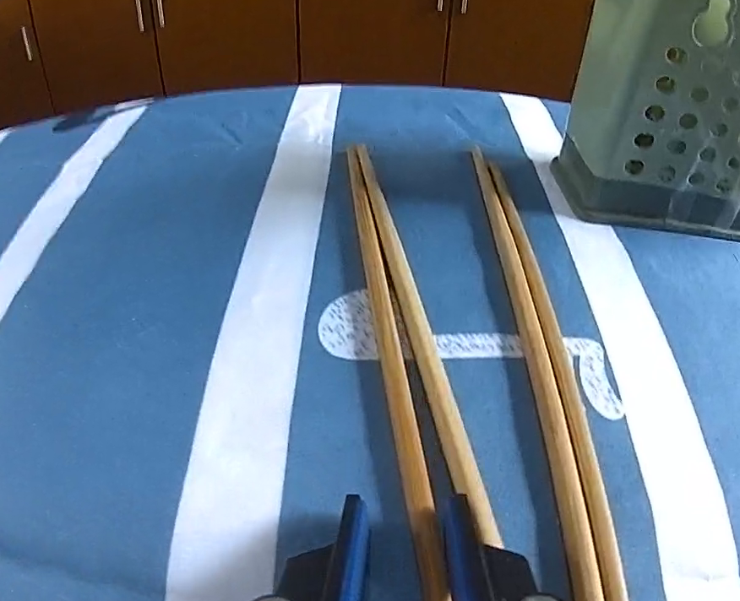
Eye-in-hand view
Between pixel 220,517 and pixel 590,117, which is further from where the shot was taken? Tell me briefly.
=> pixel 590,117
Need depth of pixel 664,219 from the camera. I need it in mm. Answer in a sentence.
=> Its depth is about 219 millimetres.
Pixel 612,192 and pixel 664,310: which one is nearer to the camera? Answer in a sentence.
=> That would be pixel 664,310.
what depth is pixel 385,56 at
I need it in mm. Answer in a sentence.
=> I'd say 1232 millimetres.
